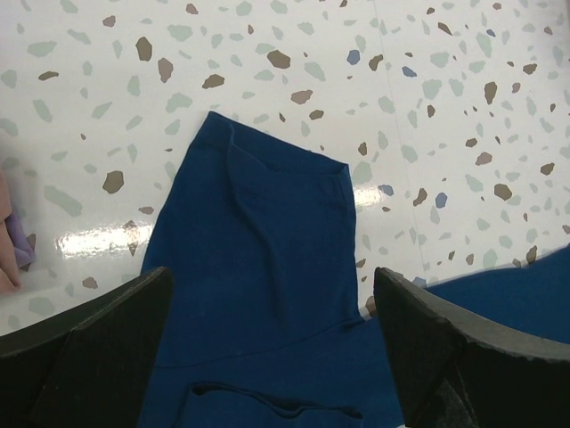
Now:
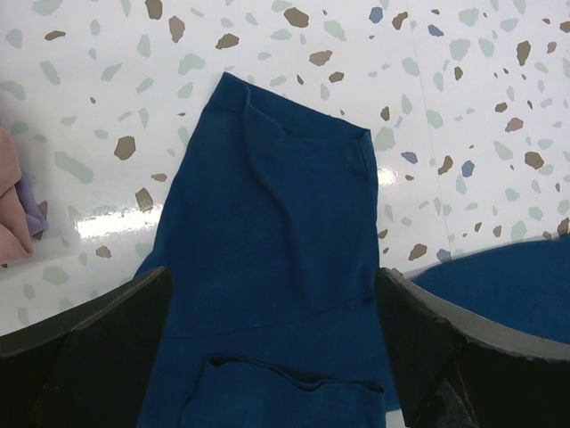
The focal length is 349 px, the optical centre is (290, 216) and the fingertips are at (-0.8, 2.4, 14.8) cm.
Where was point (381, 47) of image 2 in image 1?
[359, 87]
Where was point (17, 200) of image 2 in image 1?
[6, 234]
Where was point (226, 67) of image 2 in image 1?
[212, 105]
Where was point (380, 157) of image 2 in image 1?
[358, 190]
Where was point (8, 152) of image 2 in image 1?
[1, 187]
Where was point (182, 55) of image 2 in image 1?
[170, 94]
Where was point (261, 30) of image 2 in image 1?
[245, 71]
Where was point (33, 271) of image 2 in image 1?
[19, 303]
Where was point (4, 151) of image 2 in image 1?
out of view
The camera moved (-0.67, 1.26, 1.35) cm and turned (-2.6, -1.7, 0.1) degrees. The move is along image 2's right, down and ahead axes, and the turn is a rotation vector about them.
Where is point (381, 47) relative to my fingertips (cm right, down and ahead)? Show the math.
In image 1: (359, 87)
Lens distortion: small
Corrected for the turn = (359, 87) rotated by (2.6, 1.7, -0.1) degrees = (371, 68)
Disparity in y = 68 - 47 = 21 px
Pixels from centre = 68 - 216 = -148 px
Depth = (focal length * move down - pixels from centre * move ahead) / disparity = (349 * 1.26 - (-148) * 1.35) / 21 = (439.74 - (-199.8)) / 21 = 639.54 / 21 = 30.5 cm
Right of the camera ~ 8.0 cm
Down from the camera ~ -15.0 cm
From the fingertips = (right, down, depth) - fingertips = (8.0, -15.0, 30.5) - (-0.8, 2.4, 14.8) = (8.8, -17.4, 15.7) cm
Between the fingers? no
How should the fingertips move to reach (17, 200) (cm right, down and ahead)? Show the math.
In image 1: (6, 234)
Lens distortion: small, but there's too little parallax to triangulate reliably
Estimated depth ~ 22.2 cm
Right of the camera ~ -17.7 cm
Down from the camera ~ -1.1 cm
From the fingertips = (right, down, depth) - fingertips = (-17.7, -1.1, 22.2) - (-0.8, 2.4, 14.8) = (-16.9, -3.5, 7.4) cm
Between the fingers? no
